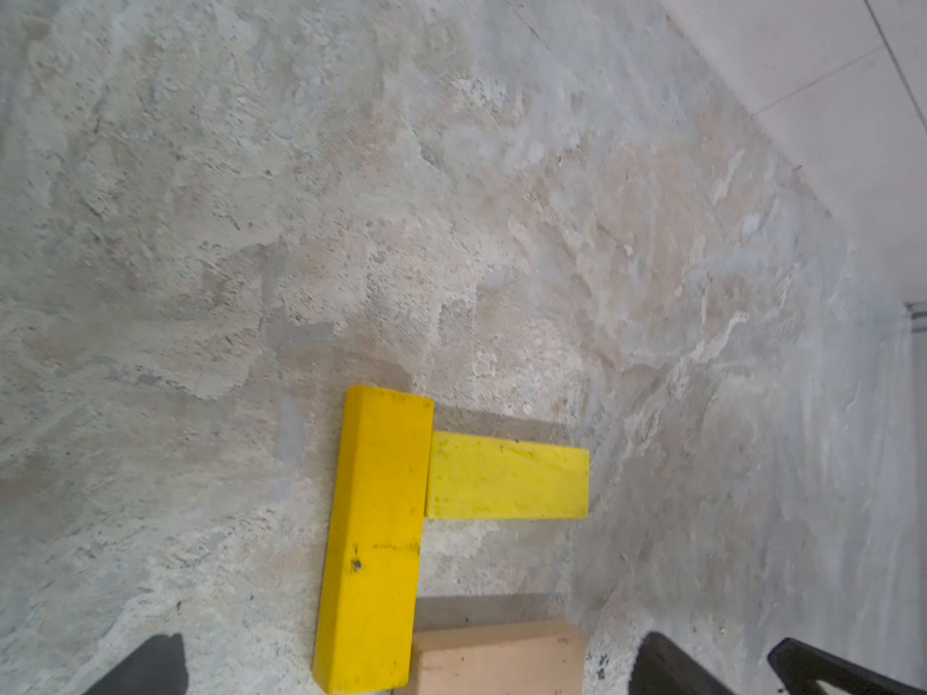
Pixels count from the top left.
Question: Left or right: which way must the jaws travel to line up with the top yellow bar at (493, 479)?
Answer: right

Question: what's the forward distance to the top yellow bar at (493, 479) from the fingertips along the approach axis
Round it.
Answer: 8 cm

